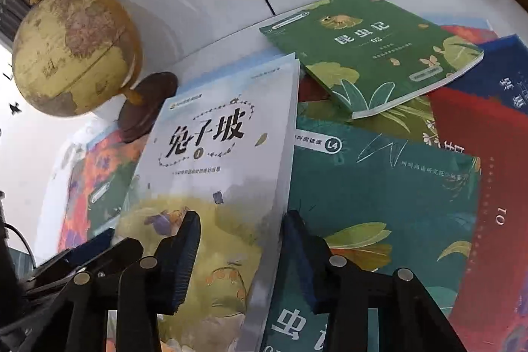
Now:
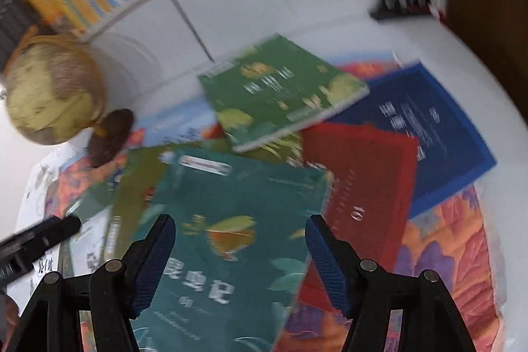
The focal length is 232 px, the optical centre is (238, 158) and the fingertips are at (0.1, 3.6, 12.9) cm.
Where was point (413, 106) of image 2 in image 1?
[527, 85]
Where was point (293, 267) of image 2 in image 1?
[444, 298]
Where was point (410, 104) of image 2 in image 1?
[524, 83]
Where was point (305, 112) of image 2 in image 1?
[428, 72]
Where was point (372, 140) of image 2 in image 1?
[501, 119]
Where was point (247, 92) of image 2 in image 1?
[338, 43]
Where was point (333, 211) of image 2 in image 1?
[480, 214]
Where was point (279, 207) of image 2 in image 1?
[426, 206]
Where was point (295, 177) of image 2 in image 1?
[437, 162]
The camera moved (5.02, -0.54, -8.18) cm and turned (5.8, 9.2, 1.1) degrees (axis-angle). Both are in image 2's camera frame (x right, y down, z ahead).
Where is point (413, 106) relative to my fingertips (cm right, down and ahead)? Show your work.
Same point in image 1: (527, 85)
Lens distortion: too large to triangulate
Estimated depth: about 19.3 cm
Right of the camera: about 18.8 cm
Down from the camera: about -5.6 cm
Offset = (right, down, depth) - fingertips = (18.8, -5.6, 19.3) - (0.1, 3.6, 12.9) = (18.7, -9.2, 6.4) cm
Between the fingers? no
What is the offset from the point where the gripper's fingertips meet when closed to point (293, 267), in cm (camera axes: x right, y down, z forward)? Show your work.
Same point in image 1: (444, 298)
Lens distortion: too large to triangulate
Estimated depth: about 15.4 cm
Right of the camera: about 4.0 cm
Down from the camera: about 7.9 cm
Offset = (right, down, depth) - fingertips = (4.0, 7.9, 15.4) - (0.1, 3.6, 12.9) = (3.9, 4.3, 2.5) cm
Between the fingers? no
